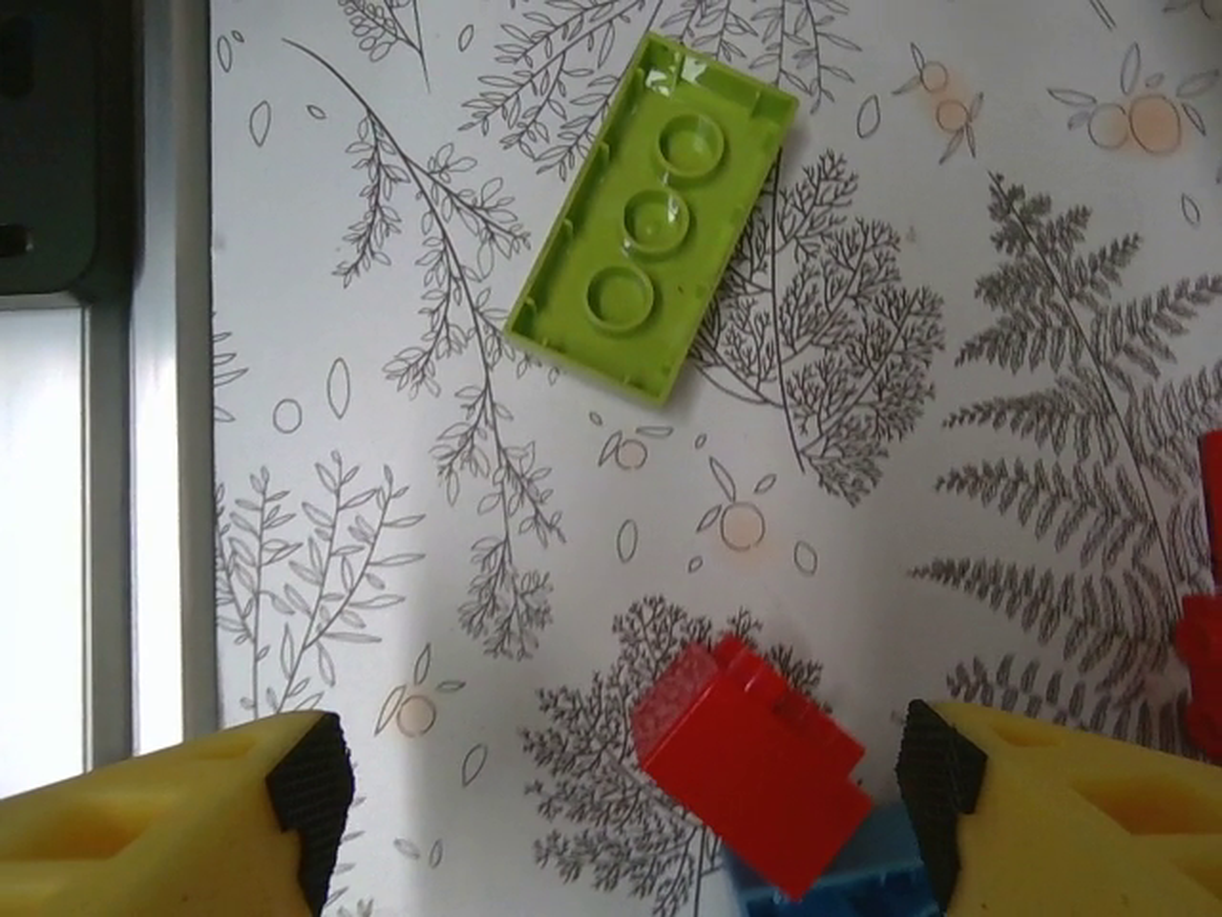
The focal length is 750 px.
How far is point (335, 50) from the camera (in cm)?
14.9
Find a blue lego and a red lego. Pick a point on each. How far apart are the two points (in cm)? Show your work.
Blue lego: pixel (875, 877), depth ~ 13.0 cm
Red lego: pixel (745, 753), depth ~ 11.3 cm
Gap across the image ~ 3.9 cm
Depth gap = 13.0 - 11.3 = 1.7 cm
Total distance = sqrt(gap across the image**2 + depth gap**2) = sqrt(3.9**2 + 1.7**2) = 4.3 cm
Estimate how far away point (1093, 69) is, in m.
0.155
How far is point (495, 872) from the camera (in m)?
0.139
